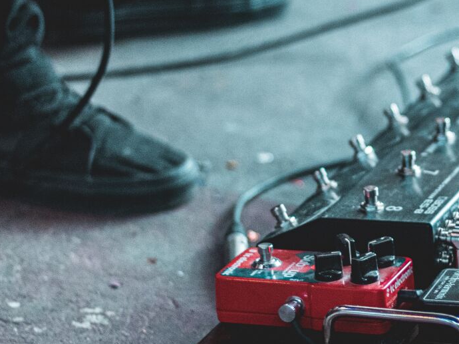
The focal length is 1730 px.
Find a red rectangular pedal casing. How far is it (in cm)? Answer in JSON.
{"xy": [299, 282], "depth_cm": 109.2}
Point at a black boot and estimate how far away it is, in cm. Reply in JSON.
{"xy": [13, 135], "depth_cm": 146.9}
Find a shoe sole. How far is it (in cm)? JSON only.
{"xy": [36, 181], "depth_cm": 146.1}
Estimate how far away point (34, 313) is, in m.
1.287
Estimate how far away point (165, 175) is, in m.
1.450
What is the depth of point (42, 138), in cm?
146.4
